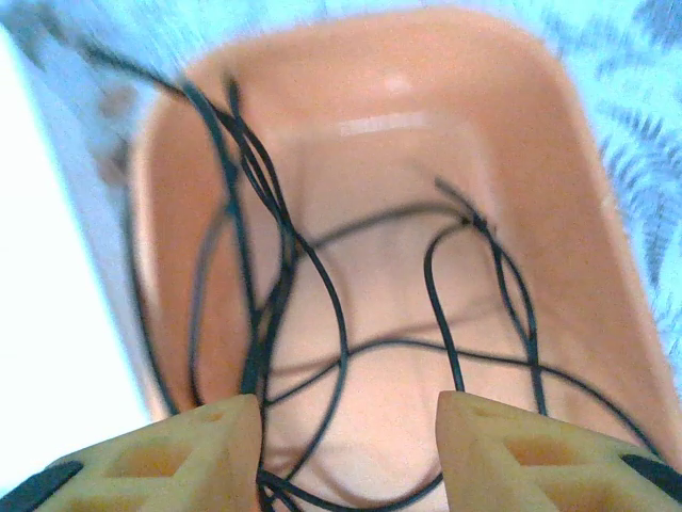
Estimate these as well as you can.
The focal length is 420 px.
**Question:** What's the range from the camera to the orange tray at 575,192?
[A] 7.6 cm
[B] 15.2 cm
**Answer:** [B]

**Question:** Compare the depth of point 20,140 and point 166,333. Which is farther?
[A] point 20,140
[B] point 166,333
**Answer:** [A]

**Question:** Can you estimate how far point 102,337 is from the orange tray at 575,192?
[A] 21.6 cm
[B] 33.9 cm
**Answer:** [A]

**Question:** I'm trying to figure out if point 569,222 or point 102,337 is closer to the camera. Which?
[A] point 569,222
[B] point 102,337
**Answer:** [A]

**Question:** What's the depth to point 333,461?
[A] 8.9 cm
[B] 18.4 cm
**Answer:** [B]

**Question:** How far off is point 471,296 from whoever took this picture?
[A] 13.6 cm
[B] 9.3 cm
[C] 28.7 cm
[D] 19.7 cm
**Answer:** [D]

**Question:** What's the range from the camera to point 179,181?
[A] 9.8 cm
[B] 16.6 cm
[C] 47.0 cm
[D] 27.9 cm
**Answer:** [B]

